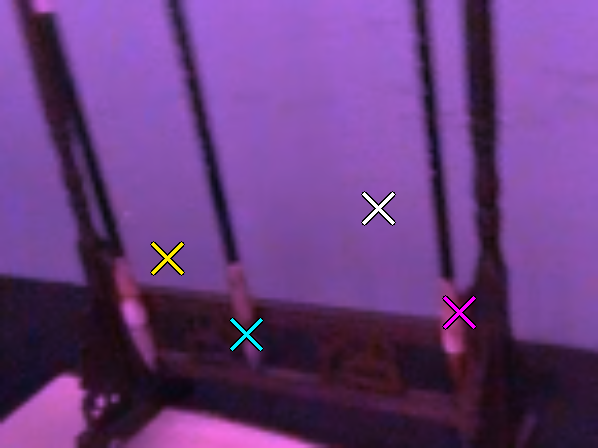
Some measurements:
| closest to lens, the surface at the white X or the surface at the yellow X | The surface at the white X |
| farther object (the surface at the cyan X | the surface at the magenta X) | The surface at the cyan X |
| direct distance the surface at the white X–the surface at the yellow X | 224 millimeters |
